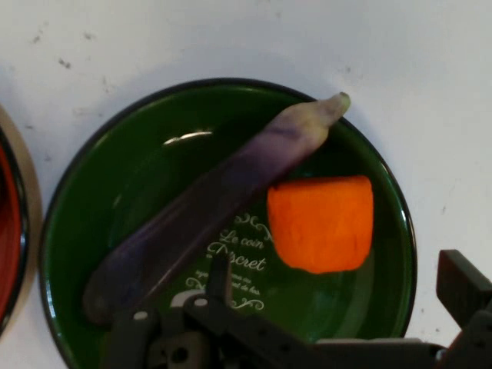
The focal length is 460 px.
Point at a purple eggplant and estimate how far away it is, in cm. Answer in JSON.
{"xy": [207, 207], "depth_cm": 26.6}
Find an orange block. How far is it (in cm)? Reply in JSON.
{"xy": [321, 223], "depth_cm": 25.0}
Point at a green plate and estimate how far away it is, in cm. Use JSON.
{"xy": [93, 199], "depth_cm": 28.8}
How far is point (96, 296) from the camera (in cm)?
27.1
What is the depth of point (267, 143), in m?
0.267
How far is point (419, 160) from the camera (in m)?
0.309
